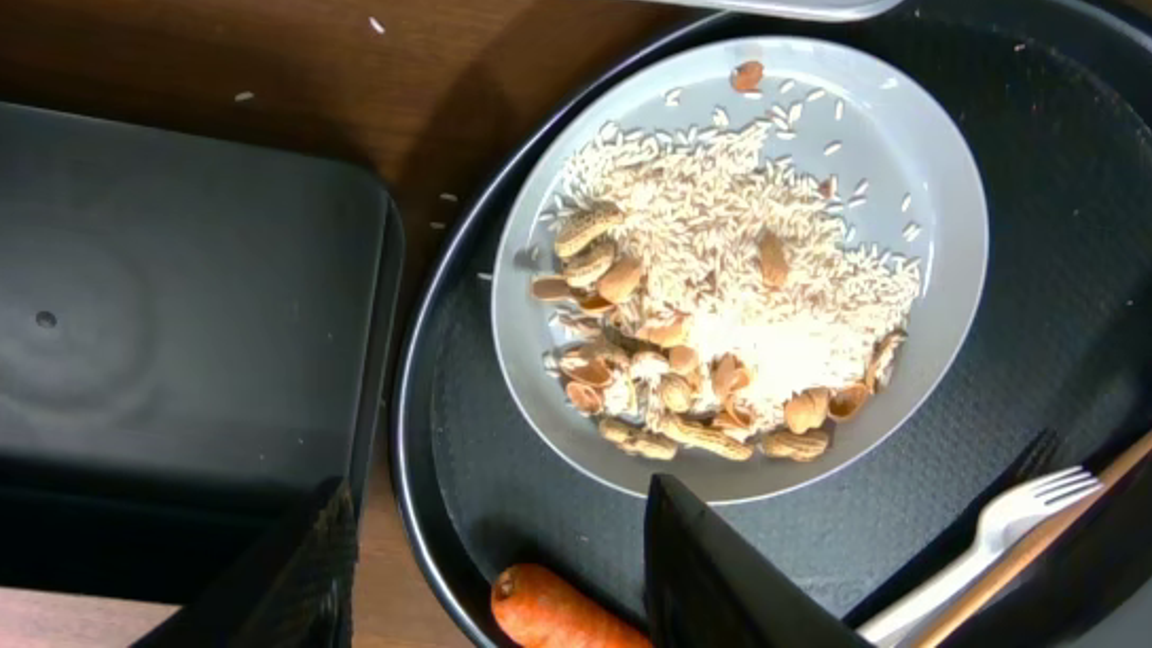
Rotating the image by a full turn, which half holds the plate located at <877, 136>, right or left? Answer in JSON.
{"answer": "right"}
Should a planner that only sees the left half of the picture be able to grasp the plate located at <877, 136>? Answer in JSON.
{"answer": "no"}
